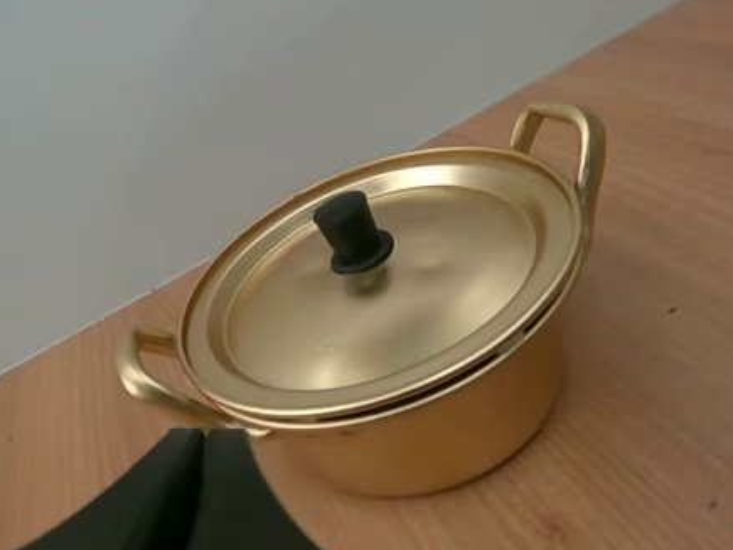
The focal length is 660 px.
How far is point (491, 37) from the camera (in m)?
0.488
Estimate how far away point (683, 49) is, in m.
0.455
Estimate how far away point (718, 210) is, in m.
0.315
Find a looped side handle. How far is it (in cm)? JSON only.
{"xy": [593, 137], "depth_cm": 24.8}
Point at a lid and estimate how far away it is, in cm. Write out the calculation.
Pixel: (395, 275)
Opposite edges: (184, 356), (579, 208)
Apparent size = √((579 - 184)² + (356 - 208)²) = 422 px
Actual size ≈ 16.4 cm
Depth = focal length × actual size / apparent size = 660 × 16.4 / 422 = 25.6 cm
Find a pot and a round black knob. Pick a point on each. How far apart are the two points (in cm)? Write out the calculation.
Pot: at (373, 331), depth ≈ 23.5 cm
Round black knob: at (361, 247), depth ≈ 25.7 cm
Difference in the image plane ≈ 3.2 cm
Depth difference = 25.7 - 23.5 = 2.2 cm
Total distance = √(difference in the image plane² + depth difference²) = √(3.2² + 2.2²) = 3.9 cm
